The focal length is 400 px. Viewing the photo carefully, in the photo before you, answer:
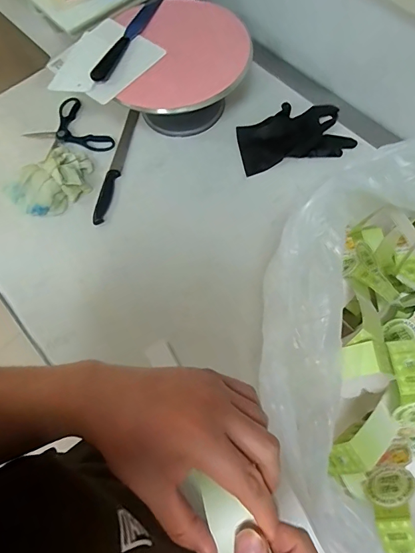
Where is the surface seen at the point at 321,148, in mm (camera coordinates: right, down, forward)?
(229, -258, 779)

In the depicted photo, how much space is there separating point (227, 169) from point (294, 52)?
37.4cm

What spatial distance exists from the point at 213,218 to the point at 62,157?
31.5cm

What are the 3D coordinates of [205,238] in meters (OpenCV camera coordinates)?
(-0.003, -0.073, 0.760)

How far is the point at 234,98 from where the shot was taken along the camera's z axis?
2.722 feet

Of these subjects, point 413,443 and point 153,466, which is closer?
point 153,466

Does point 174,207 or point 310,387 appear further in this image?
point 174,207

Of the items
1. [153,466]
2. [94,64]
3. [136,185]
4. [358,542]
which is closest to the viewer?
[153,466]

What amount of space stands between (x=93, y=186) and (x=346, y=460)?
2.079ft

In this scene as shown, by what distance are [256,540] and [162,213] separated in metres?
0.603

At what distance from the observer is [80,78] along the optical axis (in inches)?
27.19

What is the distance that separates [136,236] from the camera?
2.522ft

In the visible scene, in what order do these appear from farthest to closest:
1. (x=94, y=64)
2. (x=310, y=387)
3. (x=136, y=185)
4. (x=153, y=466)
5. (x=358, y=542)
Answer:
(x=136, y=185) > (x=94, y=64) > (x=358, y=542) > (x=310, y=387) > (x=153, y=466)

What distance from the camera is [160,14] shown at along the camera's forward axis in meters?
0.760

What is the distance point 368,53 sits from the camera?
80.2cm

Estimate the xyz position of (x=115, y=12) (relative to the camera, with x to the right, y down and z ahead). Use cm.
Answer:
(-17.9, -51.7, 77.0)

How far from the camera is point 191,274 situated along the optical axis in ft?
2.457

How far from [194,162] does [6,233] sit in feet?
1.263

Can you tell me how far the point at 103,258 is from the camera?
766 millimetres

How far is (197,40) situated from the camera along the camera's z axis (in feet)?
2.352

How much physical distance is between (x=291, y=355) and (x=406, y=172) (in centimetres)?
24.9

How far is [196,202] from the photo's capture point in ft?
2.537

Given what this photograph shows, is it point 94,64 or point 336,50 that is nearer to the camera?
point 94,64
